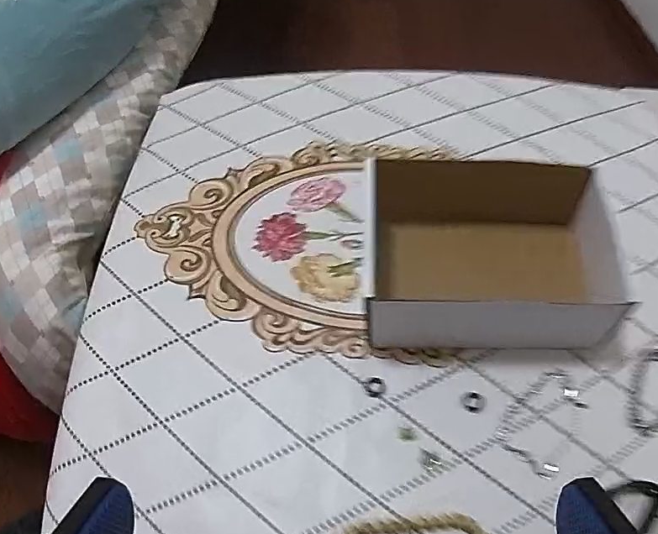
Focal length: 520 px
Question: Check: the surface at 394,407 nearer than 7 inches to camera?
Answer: no

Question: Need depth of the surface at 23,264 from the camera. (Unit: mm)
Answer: Somewhere near 419 millimeters.

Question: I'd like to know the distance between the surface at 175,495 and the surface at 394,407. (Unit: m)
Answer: ~0.164 meters

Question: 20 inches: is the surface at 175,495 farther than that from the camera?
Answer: no

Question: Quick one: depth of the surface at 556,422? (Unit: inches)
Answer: The surface at 556,422 sits about 12.6 inches away.

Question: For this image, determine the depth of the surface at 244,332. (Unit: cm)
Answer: Somewhere near 38.0 centimeters.

